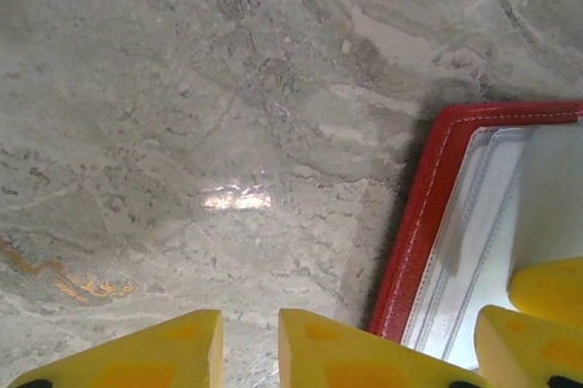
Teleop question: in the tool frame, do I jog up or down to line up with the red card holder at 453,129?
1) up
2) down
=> 1) up
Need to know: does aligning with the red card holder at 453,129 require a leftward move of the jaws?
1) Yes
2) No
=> 2) No
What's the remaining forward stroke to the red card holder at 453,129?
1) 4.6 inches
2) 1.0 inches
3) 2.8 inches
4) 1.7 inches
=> 4) 1.7 inches
